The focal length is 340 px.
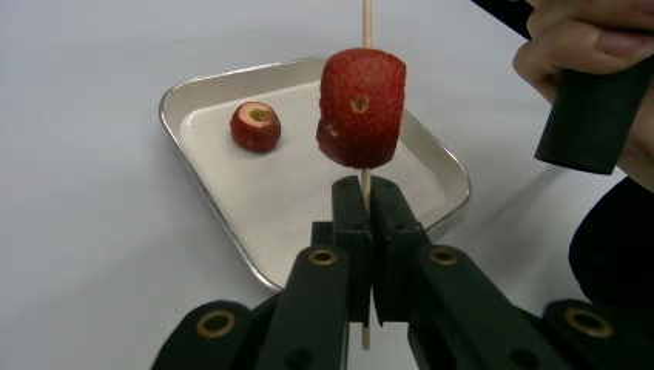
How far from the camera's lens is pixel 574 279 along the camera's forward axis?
20.7 centimetres

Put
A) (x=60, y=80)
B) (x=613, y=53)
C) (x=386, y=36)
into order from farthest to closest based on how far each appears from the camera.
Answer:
(x=386, y=36), (x=60, y=80), (x=613, y=53)

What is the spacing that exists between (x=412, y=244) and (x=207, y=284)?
10.8 cm

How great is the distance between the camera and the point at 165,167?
0.180 m

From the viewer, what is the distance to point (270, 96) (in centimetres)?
23.4

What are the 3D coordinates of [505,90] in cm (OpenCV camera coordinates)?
(18.1, -9.7, 33.9)

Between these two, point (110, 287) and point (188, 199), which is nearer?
point (110, 287)

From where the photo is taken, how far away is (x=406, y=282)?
3.01 inches

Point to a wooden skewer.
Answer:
(367, 23)

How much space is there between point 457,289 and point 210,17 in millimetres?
296

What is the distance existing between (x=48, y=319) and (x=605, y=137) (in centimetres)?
20.8

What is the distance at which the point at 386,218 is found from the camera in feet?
0.267

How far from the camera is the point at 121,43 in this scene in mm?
231

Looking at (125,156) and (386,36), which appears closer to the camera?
(125,156)

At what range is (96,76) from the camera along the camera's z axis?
20.7cm

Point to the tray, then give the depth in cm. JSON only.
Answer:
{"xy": [196, 85], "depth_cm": 20.0}

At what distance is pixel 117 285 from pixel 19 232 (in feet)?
0.162

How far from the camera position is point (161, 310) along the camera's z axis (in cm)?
13.8

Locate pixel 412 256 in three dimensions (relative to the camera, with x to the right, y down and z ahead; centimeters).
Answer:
(1.9, 1.6, 7.3)
